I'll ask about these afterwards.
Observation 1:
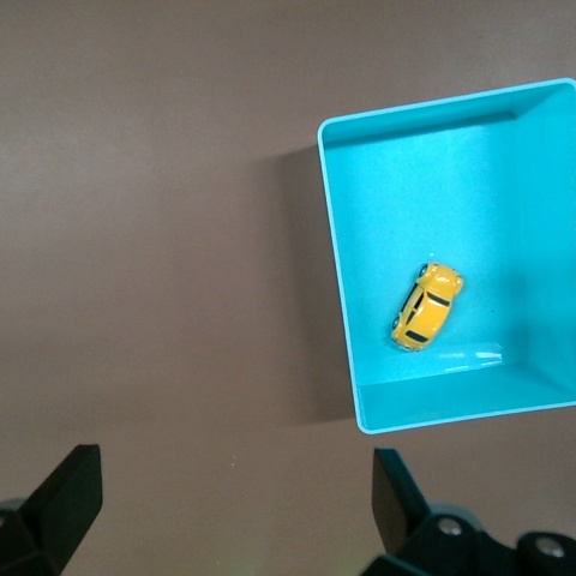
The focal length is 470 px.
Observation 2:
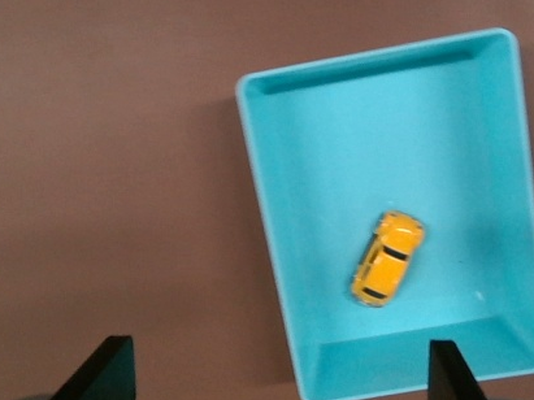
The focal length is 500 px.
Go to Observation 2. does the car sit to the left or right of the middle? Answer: Right
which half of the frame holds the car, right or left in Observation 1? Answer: Right
